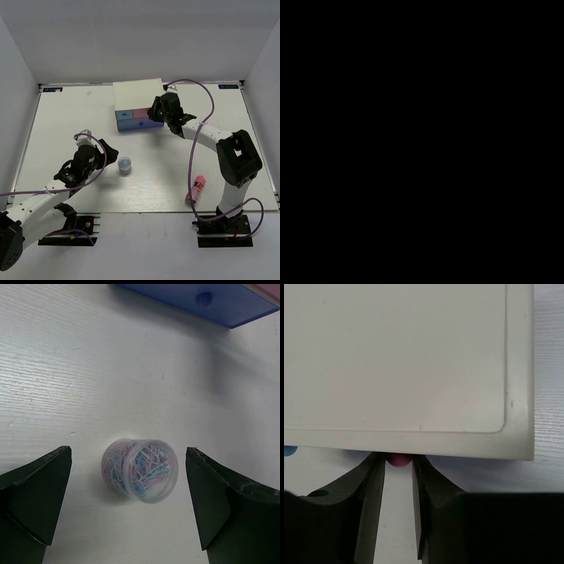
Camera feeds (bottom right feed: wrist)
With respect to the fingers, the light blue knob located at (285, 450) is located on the left.
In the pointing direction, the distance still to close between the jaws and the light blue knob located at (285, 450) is 2cm.
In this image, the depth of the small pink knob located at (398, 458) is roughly 14cm.
